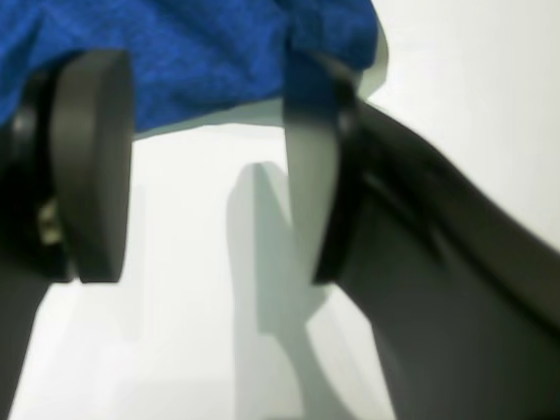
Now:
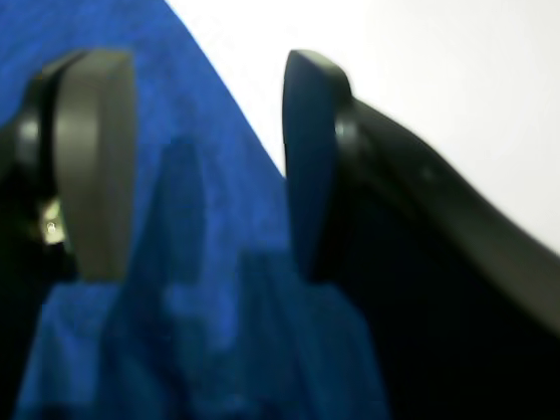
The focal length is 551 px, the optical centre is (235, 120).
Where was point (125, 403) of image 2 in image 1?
out of view
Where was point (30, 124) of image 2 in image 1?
on the gripper
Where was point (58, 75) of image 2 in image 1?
on the gripper
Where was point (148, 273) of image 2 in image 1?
out of view
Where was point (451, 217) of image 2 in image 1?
on the gripper
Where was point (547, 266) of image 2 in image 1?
on the gripper
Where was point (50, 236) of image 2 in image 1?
on the gripper
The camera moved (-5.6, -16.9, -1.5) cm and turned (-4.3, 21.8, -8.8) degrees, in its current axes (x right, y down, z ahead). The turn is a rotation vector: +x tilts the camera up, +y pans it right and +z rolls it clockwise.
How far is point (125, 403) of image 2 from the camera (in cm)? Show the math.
Match in image 1: out of view, so can't triangulate
Depth by eye: about 17.6 cm
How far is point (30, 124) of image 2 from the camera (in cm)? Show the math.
Match in image 1: it moves with the camera, so can't triangulate
Depth by eye: about 8.3 cm
